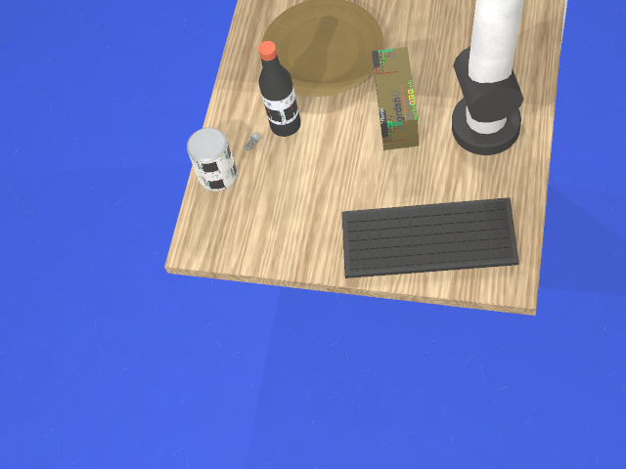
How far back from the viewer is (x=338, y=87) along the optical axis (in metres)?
2.04

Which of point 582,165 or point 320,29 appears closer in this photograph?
point 320,29

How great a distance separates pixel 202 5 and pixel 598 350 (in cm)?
167.3

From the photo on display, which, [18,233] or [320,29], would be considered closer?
[320,29]

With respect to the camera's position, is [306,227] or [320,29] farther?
[320,29]

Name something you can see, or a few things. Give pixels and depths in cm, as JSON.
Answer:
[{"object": "keyboard", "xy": [428, 237], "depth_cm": 186.3}, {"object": "box", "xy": [395, 99], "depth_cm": 192.5}]

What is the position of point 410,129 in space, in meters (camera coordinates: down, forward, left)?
(-0.191, 1.926, -0.177)

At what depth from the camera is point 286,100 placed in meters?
1.93

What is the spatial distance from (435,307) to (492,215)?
1002 millimetres

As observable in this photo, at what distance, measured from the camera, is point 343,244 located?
188.1 centimetres

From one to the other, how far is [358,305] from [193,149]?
1.09m

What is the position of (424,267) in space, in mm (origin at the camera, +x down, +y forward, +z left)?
(57, 1840, -194)

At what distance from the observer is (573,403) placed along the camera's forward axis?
267.5 centimetres

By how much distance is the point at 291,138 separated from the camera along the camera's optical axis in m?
2.02

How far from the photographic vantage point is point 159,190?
123.12 inches

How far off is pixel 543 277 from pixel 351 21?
41.56 inches

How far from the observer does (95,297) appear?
2980 millimetres

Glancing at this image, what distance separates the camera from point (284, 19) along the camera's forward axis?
2135mm
